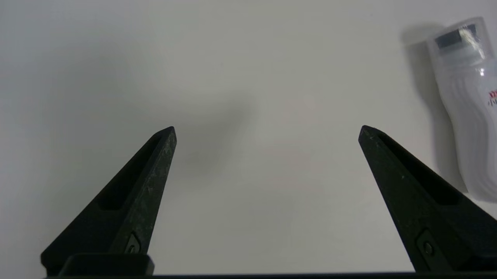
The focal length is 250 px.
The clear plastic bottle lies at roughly 20.2 centimetres from the camera.
